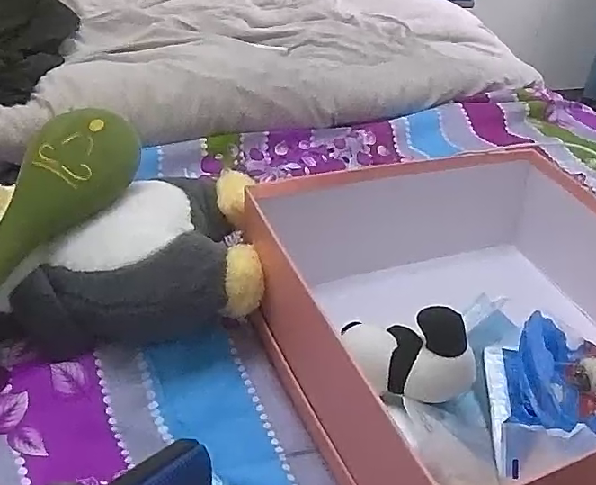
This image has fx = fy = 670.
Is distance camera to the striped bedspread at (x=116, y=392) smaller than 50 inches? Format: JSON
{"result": true}

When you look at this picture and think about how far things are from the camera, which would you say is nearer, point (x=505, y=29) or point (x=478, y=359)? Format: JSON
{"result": "point (x=478, y=359)"}

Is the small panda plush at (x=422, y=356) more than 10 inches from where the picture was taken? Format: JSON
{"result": true}

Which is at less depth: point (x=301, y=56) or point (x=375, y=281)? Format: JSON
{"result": "point (x=375, y=281)"}

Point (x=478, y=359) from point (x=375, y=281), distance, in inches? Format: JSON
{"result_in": 6.4}

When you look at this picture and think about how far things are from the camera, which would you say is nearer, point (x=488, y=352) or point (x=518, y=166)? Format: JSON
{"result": "point (x=488, y=352)"}

